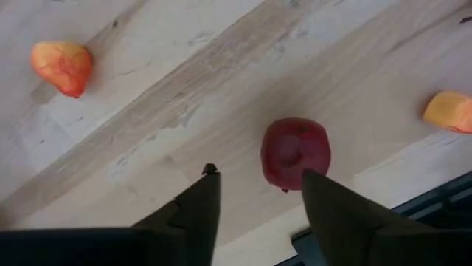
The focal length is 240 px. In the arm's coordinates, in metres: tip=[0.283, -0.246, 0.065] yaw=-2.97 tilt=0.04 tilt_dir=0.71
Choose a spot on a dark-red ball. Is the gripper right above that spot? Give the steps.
Dark-red ball: pixel (295, 151)
Going straight down, the gripper lands at: (255, 126)
Error right in the picture ≈ 0.022 m
Error up in the picture ≈ 0.001 m
Picture right, in the arm's axes = (cos(yaw), sin(yaw)) = (cos(-2.97), sin(-2.97)) = (-0.985, -0.171)
Picture up, in the arm's axes = (-sin(yaw), cos(yaw)) = (0.171, -0.985)
Move = error right · picture right + error up · picture up = 0.022 · (-0.985, -0.171) + 0.001 · (0.171, -0.985) = (-0.021, -0.005) m
New position = tip + move = (0.283, -0.246) + (-0.021, -0.005) = (0.262, -0.251) m
Distance to move = √((-0.021)² + (-0.005)²) = 0.022 m
Lined up (within 0.02 m)? 0.022 ≥ 0.02, so no
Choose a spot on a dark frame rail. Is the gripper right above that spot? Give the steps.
Dark frame rail: pixel (413, 210)
Going straight down, the gripper lands at: (255, 126)
Error right in the picture ≈ 0.129 m
Error up in the picture ≈ -0.069 m
Picture right, in the arm's axes = (cos(yaw), sin(yaw)) = (cos(-2.97), sin(-2.97)) = (-0.985, -0.171)
Picture up, in the arm's axes = (-sin(yaw), cos(yaw)) = (0.171, -0.985)
Move = error right · picture right + error up · picture up = 0.129 · (-0.985, -0.171) + (-0.069) · (0.171, -0.985) = (-0.139, 0.046) m
New position = tip + move = (0.283, -0.246) + (-0.139, 0.046) = (0.144, -0.200) m
Distance to move = √((-0.139)² + 0.046²) = 0.146 m
Lined up (within 0.02 m)? 0.146 ≥ 0.02, so no
